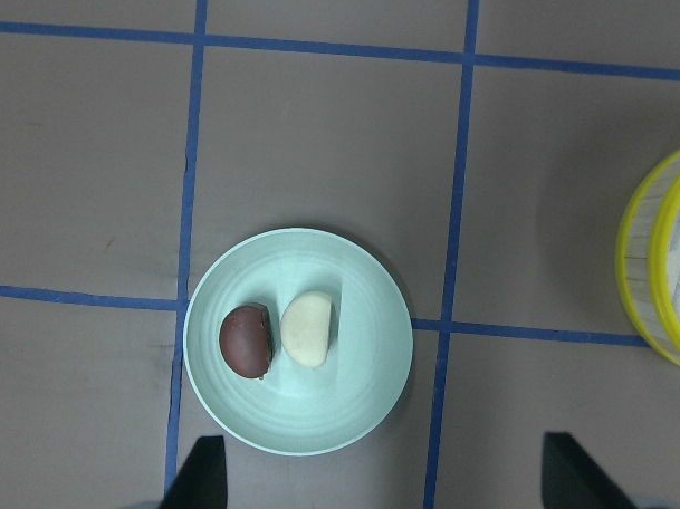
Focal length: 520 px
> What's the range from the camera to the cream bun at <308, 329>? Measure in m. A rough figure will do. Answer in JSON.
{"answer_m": 0.43}
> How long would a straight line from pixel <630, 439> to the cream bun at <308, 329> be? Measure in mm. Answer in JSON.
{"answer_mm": 315}
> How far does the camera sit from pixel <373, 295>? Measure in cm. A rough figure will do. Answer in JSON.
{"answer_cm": 46}
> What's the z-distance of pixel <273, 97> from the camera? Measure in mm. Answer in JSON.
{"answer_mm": 466}
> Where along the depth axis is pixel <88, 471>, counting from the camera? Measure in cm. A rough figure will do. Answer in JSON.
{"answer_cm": 48}
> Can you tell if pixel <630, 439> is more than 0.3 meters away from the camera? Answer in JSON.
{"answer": true}
